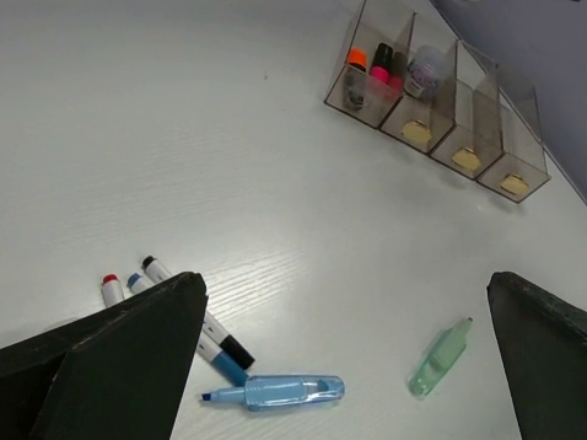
**Question:** From this photo, how wide is the light-blue marker located at (267,392) in centimeters? Use a full sentence.
**Answer:** The light-blue marker located at (267,392) is approximately 2.4 cm in width.

**Question:** nearer the camera? the light-blue marker located at (267,392) or the green tube located at (450,347)
Use a full sentence.
**Answer:** Between the light-blue marker located at (267,392) and the green tube located at (450,347), the one closer to the camera is the light-blue marker.

**Question:** From the image, estimate how long the light-blue marker located at (267,392) really is. Use centimeters. Use a full sentence.
**Answer:** From one end to the other, the light-blue marker located at (267,392) is roughly 11.8 cm.

